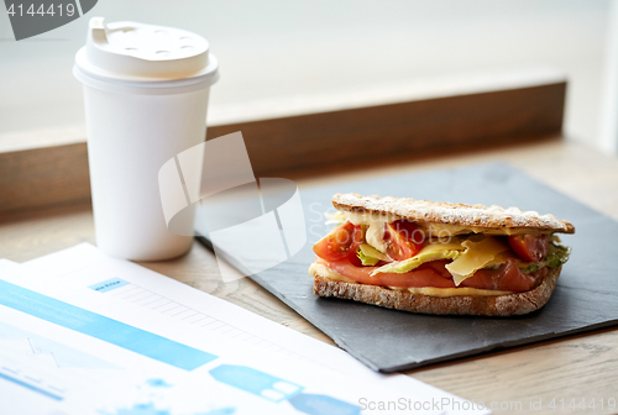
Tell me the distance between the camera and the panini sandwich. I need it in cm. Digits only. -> 61.0
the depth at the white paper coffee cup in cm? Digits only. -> 63.6
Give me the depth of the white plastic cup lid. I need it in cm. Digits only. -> 62.4
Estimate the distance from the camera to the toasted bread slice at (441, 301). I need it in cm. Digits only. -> 61.1
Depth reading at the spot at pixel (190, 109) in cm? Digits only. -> 64.7
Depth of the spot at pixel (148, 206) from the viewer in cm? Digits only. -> 66.3
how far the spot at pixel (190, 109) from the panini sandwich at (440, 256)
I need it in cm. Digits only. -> 18.6
